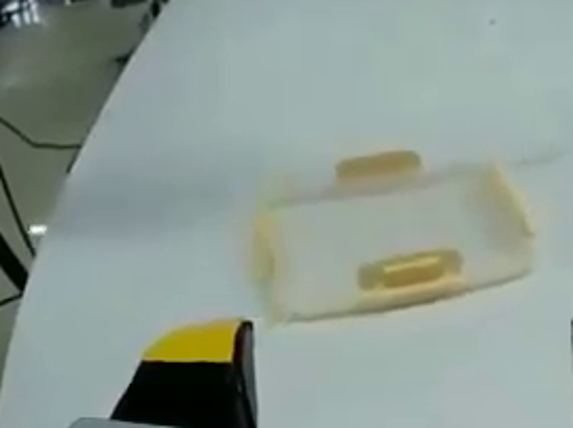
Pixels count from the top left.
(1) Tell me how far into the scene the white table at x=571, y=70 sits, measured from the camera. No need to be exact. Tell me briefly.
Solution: I'd estimate 0.41 meters.
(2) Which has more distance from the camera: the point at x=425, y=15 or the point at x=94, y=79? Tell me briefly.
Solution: The more distant is the point at x=94, y=79.
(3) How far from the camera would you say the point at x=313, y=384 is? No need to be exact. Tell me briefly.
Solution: It's roughly 0.24 meters from the lens.
